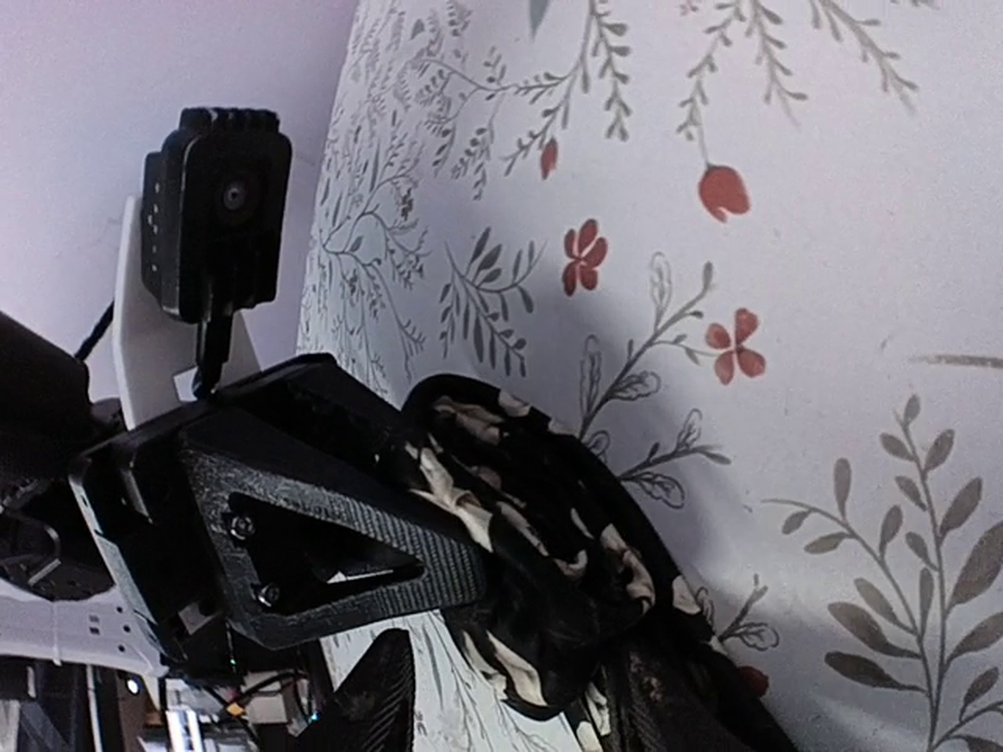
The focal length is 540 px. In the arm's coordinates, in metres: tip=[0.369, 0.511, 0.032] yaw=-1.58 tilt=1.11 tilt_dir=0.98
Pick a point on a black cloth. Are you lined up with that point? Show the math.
Black cloth: at (575, 633)
Going straight down, the gripper lands at: (514, 644)
Gap right in the picture ≈ 0.017 m
Gap up in the picture ≈ 0.008 m
Picture right, in the arm's axes = (cos(yaw), sin(yaw)) = (cos(-1.58), sin(-1.58)) = (-0.009, -1.000)
Picture up, in the arm's axes = (-sin(yaw), cos(yaw)) = (1.000, -0.009)
Move = gap right × picture right + gap up × picture up = 0.017 × (-0.009, -1.000) + 0.008 × (1.000, -0.009) = (0.008, -0.017) m
Goal = tip + move = (0.369, 0.511) + (0.008, -0.017) = (0.377, 0.494) m
Distance to move = √(0.008² + (-0.017)²) = 0.019 m
Lined up (within 0.02 m)? 0.019 < 0.02, so yes
